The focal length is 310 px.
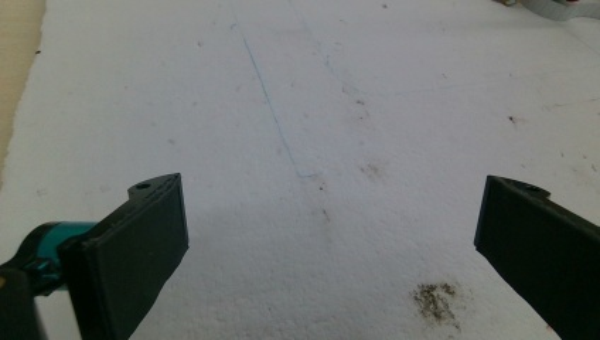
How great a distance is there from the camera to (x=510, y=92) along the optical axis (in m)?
0.24

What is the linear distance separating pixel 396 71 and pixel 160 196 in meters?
0.21

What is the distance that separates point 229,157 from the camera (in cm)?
16.9

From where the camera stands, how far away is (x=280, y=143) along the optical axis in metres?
0.18

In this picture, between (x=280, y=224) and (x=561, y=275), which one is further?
(x=280, y=224)

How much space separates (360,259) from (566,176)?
159 millimetres

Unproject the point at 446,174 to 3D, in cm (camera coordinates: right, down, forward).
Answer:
(8.8, 0.3, 18.4)

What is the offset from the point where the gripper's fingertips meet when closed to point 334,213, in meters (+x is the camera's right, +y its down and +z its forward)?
(0.008, 0.015, 0.045)

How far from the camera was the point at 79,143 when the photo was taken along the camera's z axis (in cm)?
16.0

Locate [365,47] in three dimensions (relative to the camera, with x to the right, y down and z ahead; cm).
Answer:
(5.3, -9.9, 24.8)

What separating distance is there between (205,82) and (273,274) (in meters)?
0.13

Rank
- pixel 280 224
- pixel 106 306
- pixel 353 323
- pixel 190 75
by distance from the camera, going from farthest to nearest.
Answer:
pixel 190 75 > pixel 280 224 > pixel 353 323 > pixel 106 306

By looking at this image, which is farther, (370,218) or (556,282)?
(370,218)

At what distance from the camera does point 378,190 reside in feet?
0.56

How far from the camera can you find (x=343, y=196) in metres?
0.17

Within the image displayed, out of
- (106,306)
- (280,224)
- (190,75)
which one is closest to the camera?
(106,306)

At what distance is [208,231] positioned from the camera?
14.4cm

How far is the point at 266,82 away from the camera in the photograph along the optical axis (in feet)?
0.68

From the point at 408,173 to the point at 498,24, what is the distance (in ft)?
0.78

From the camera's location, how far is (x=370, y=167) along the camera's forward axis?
17.9 cm

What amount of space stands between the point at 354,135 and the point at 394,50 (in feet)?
0.35

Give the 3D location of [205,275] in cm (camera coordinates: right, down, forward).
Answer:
(-4.1, 4.6, 13.3)

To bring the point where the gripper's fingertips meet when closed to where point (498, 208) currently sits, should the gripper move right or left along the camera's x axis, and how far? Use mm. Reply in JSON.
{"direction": "right", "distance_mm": 47}

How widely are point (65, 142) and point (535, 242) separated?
0.20 m

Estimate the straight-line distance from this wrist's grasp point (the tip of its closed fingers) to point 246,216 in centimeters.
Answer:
5.4

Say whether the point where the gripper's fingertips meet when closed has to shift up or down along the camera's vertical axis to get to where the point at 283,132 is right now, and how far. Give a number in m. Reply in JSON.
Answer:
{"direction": "up", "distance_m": 0.030}

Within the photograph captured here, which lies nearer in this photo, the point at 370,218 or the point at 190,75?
the point at 370,218
